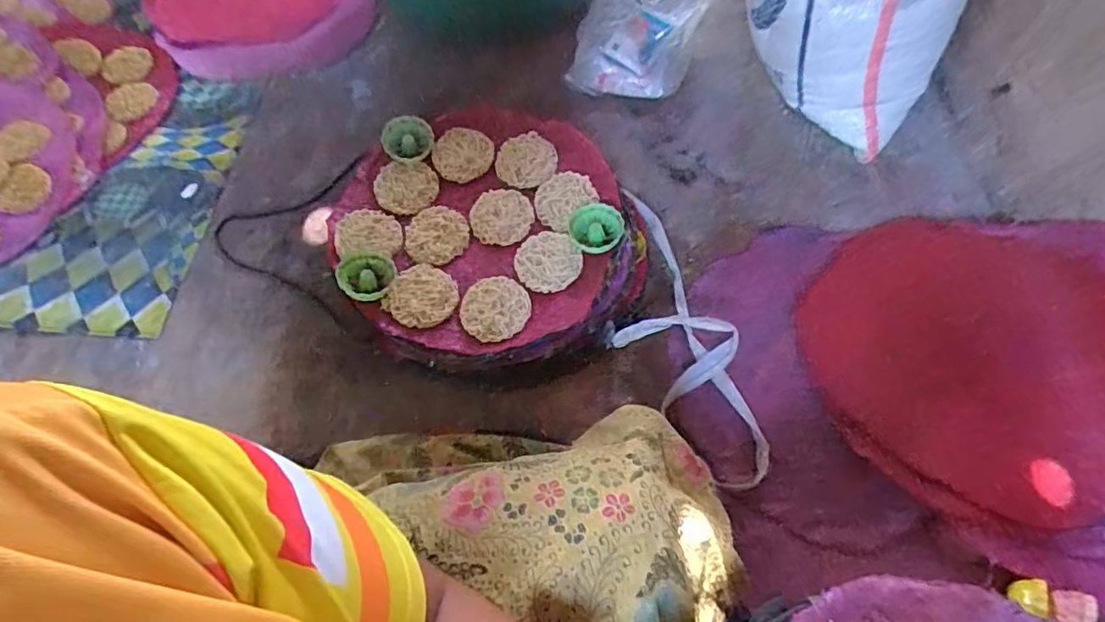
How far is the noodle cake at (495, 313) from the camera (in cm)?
66.1
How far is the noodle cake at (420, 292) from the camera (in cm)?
66.7
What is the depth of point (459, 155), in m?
0.749
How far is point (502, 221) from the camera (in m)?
0.713
